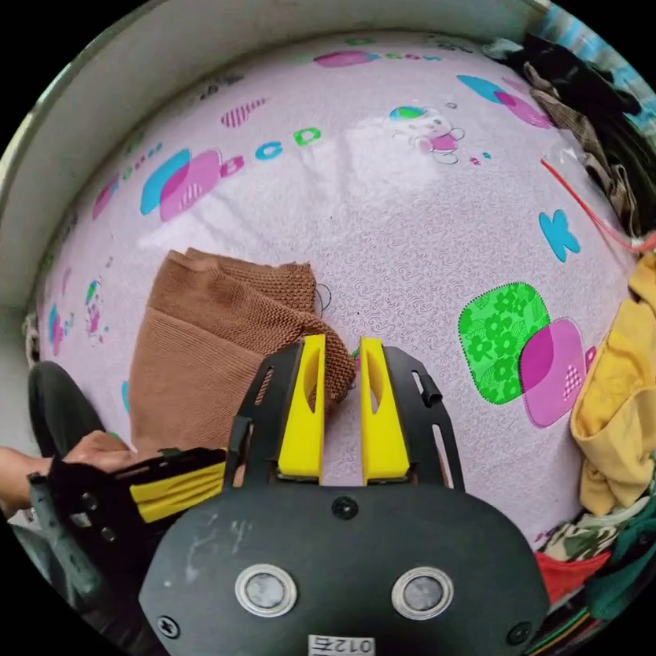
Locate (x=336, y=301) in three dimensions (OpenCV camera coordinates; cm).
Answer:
(0.8, -2.6, 21.3)

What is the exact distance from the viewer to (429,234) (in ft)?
0.670

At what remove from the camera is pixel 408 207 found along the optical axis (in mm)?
210

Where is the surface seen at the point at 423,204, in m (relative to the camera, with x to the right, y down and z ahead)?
(0.102, -0.138, 0.207)

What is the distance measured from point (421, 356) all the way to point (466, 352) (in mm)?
47

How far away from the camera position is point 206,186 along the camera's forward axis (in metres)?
0.259

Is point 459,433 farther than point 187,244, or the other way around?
point 187,244

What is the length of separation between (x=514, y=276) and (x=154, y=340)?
1.313ft

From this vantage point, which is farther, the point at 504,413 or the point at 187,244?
the point at 187,244

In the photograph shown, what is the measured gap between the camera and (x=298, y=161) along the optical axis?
0.237m

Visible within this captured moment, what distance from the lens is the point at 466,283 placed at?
194 mm

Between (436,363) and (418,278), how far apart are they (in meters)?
0.085

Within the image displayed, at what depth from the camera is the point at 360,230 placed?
0.216 meters

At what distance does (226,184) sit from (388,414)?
33.4 cm

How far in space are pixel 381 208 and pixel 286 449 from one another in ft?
0.777

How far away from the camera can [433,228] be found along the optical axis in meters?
0.204

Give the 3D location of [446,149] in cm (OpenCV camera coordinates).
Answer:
(14.9, -23.7, 20.7)

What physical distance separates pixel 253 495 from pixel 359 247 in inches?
8.53

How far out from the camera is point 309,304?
0.636ft

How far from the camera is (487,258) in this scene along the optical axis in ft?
0.627
